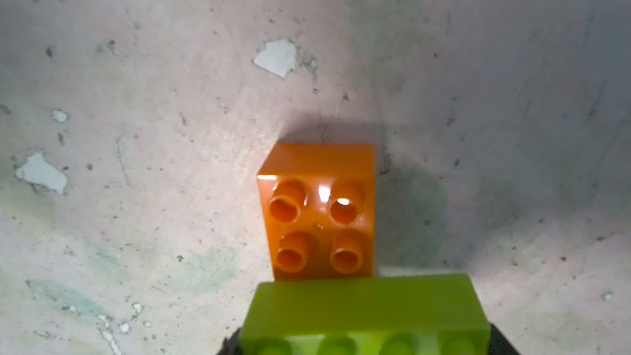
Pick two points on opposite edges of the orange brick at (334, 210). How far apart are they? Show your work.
True span ≈ 3.0 cm
Edge pixels: (263, 212), (374, 210)
Apparent span = √((374 - 263)² + (212 - 210)²) = 111 px
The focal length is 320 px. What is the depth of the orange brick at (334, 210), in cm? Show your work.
Distance = focal length · true span / apparent span = 320 · 3.0 / 111 = 8.6 cm
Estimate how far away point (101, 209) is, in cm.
11.9
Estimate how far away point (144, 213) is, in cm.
11.9
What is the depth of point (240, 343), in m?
0.08
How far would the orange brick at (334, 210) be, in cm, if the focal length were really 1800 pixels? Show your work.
Distance = focal length · true span / apparent span = 1800 · 3.0 / 111 = 48.6 cm
